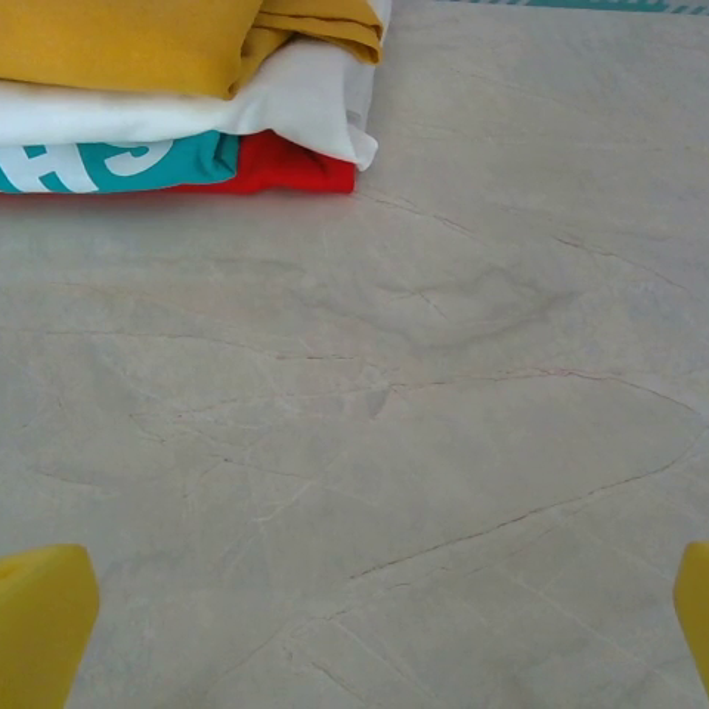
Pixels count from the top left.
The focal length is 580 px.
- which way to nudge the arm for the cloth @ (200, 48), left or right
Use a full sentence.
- Measured against the claw, the cloth @ (200, 48) lies left.
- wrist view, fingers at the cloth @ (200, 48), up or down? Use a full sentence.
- Pointing the TCP at the cloth @ (200, 48) means moving it in the image up.
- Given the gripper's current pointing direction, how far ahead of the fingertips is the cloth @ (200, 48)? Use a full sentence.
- The forward distance from the fingertips along the gripper's axis to the cloth @ (200, 48) is 132 mm.
